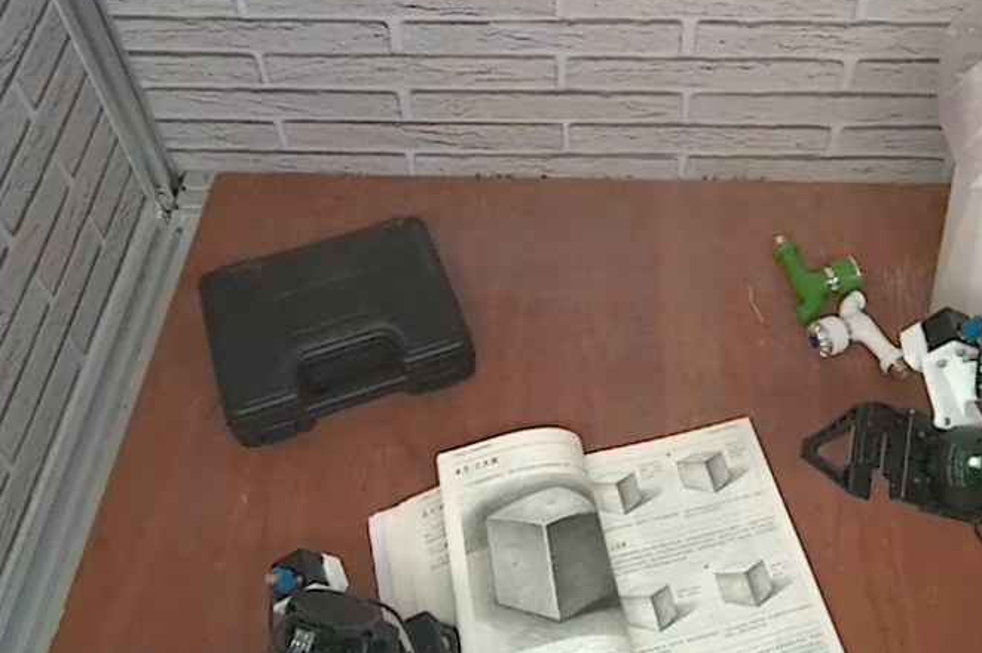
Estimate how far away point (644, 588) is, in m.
0.913
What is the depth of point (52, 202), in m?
1.044
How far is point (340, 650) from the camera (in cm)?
66.5
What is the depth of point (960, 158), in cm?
90.0
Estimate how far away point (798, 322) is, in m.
1.098
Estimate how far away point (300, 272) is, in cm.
107.4
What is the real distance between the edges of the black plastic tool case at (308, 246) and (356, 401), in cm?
16.9
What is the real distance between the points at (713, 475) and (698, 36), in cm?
45.4
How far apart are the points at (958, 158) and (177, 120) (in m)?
0.838
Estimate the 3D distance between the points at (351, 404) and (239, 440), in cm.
10.6
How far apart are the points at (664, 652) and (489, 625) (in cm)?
14.8
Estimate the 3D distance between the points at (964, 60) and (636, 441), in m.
0.450
